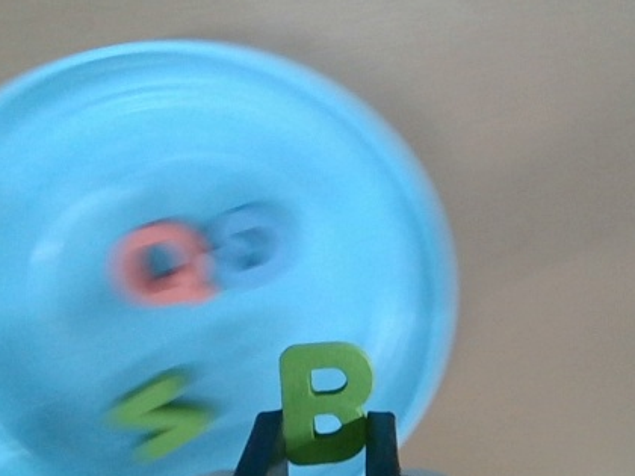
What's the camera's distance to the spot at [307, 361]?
About 15.2 cm.
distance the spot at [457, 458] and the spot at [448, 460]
About 0.4 cm.
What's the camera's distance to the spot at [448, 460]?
About 27.4 cm.
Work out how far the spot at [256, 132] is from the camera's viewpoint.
About 22.2 cm.
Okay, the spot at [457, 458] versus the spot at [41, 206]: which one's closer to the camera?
The spot at [41, 206].
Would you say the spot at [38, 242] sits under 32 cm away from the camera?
Yes.
